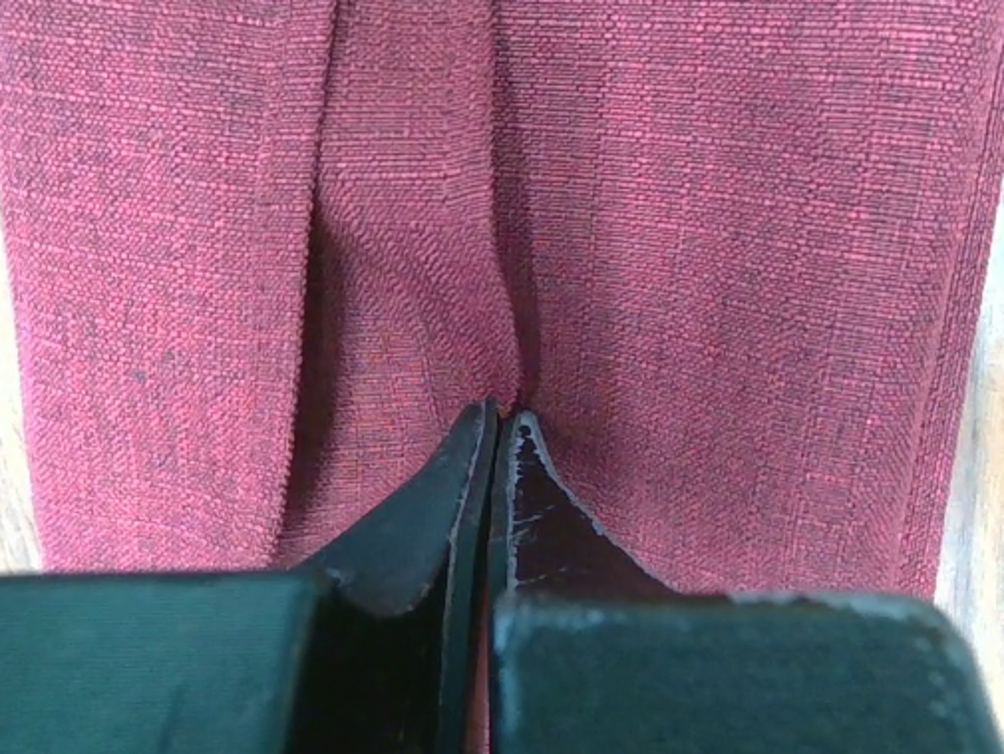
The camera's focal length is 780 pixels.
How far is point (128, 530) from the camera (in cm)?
14.9
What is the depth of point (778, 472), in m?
0.136
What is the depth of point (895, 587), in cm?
13.8
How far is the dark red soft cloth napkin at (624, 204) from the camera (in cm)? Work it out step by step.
Actual size ~ 16.4 cm
Edges: (2, 204), (993, 204)
Size in the image = 993 - 2 = 991 px
Distance from the camera = focal length * actual size / size in the image = 780 * 16.4 / 991 = 12.9 cm
